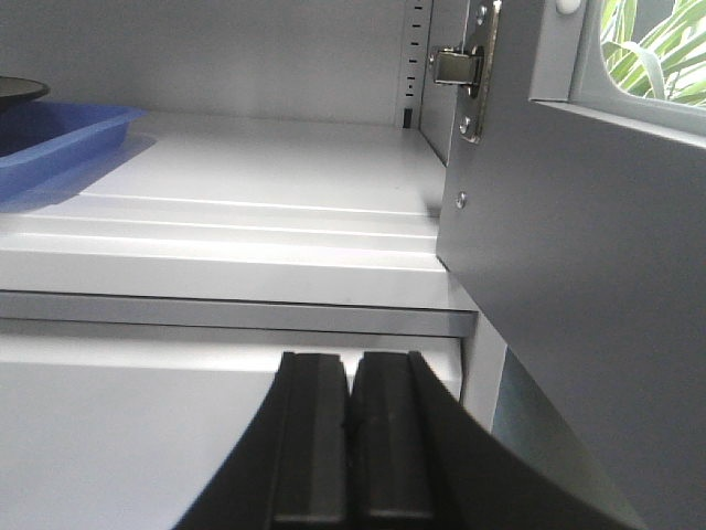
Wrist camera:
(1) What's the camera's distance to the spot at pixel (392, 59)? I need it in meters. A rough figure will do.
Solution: 0.72 m
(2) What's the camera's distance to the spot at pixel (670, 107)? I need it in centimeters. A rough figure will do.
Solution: 17 cm
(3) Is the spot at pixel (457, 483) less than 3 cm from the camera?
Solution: nope
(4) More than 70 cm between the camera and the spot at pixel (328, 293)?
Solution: nope
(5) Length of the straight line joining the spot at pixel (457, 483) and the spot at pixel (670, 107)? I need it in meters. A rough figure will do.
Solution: 0.15 m
